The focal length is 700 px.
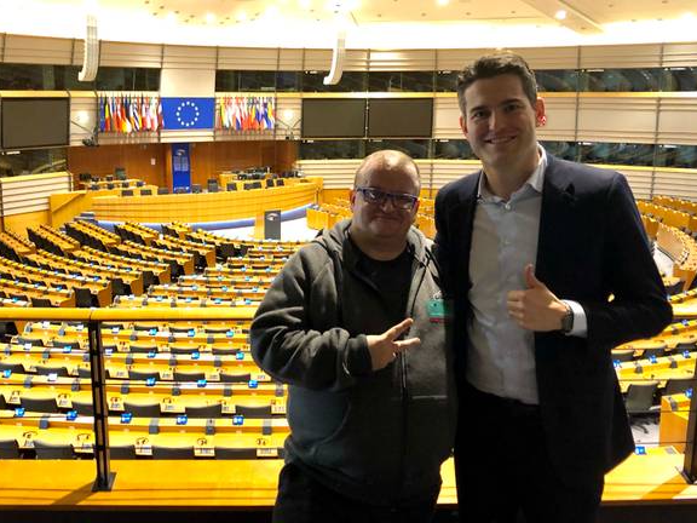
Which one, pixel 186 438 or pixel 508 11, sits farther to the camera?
pixel 508 11

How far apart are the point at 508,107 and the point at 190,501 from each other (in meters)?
1.92

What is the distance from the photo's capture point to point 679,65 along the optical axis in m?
26.0

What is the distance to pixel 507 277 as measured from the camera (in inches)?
83.3

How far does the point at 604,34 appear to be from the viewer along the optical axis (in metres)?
26.3

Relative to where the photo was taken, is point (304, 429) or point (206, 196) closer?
point (304, 429)

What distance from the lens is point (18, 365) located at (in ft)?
25.0

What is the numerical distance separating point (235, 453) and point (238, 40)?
24848 millimetres

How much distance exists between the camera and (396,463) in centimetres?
212

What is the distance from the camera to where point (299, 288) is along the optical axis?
2071 millimetres

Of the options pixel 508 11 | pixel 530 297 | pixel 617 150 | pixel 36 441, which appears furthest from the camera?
pixel 617 150

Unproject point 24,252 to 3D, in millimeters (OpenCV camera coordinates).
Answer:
(-8653, -242, 18232)

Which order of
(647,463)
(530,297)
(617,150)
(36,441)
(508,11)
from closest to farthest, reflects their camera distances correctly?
(530,297) → (647,463) → (36,441) → (508,11) → (617,150)

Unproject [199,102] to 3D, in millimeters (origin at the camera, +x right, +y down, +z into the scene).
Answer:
(-5836, -6212, 27041)

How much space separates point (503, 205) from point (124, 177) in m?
25.6

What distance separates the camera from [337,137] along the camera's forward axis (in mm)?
29185

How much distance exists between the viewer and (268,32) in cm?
2787

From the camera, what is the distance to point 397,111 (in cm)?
2932

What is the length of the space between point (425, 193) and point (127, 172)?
12294mm

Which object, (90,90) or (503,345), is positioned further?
(90,90)

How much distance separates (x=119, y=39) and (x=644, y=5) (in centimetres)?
1711

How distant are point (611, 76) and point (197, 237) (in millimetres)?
17604

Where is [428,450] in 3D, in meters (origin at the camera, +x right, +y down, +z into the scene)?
(0.24, 0.58, 2.16)
